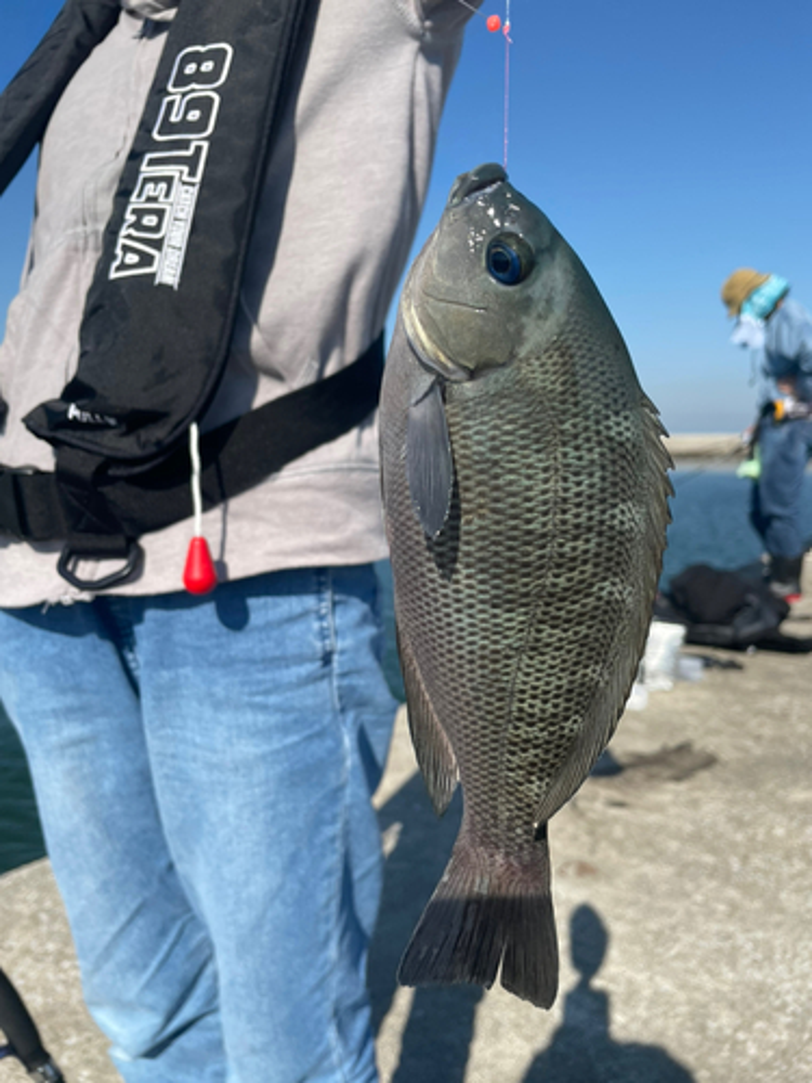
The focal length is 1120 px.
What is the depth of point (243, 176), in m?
0.645
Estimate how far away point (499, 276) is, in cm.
48.1
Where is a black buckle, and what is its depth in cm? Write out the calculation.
Pixel: (107, 581)
Opposite edges: (57, 570), (141, 564)
Span in pixels = sqrt((141 - 57)^2 + (570 - 564)^2) = 84 px
Real span ≈ 5.2 cm
Depth = focal length * real span / span in pixels = 1120 * 5.2 / 84 = 69.3 cm
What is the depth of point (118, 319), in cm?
66.2
